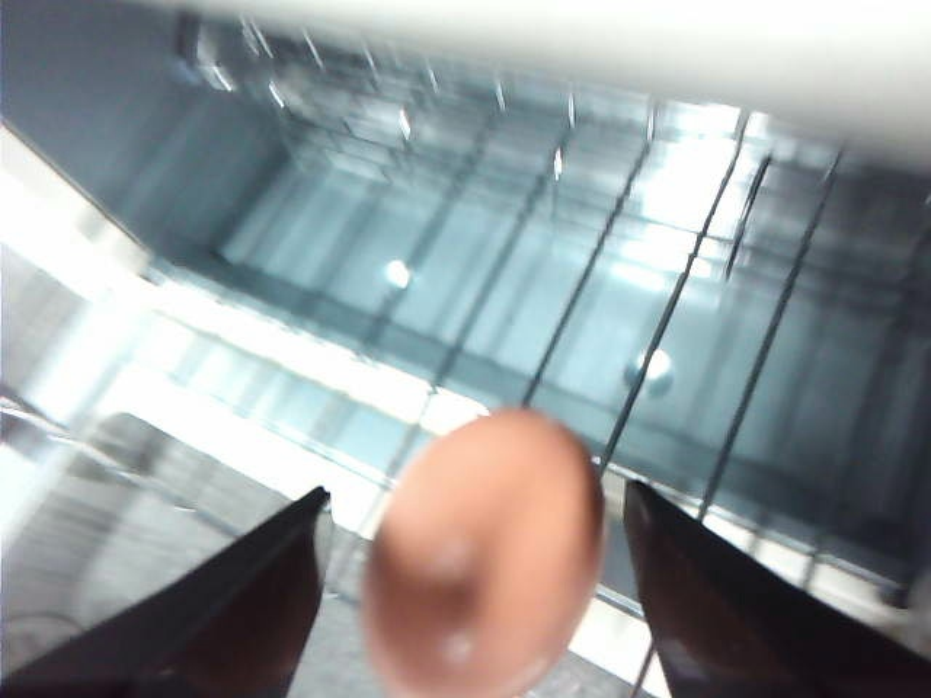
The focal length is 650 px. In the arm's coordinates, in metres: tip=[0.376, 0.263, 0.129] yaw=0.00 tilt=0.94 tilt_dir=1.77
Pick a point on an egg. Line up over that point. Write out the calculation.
Egg: pixel (489, 559)
Spot straight below the gripper: (482, 504)
Gap right in the image ≈ 0.004 m
Gap up in the image ≈ -0.013 m
Image right, in the arm's axes = (cos(yaw), sin(yaw)) = (cos(0.00), sin(0.00)) = (1.000, 0.000)
Image up, in the arm's axes = (-sin(yaw), cos(yaw)) = (0.000, 1.000)
Move = gap right * image right + gap up * image up = 0.004 * (1.000, 0.000) + (-0.013) * (0.000, 1.000) = (0.004, -0.013) m
Target = tip + move = (0.376, 0.263) + (0.004, -0.013) = (0.380, 0.250) m
Distance to move = sqrt(0.004^2 + (-0.013)^2) = 0.014 m
Lined up already (within 0.02 m)? 0.014 < 0.02, so yes
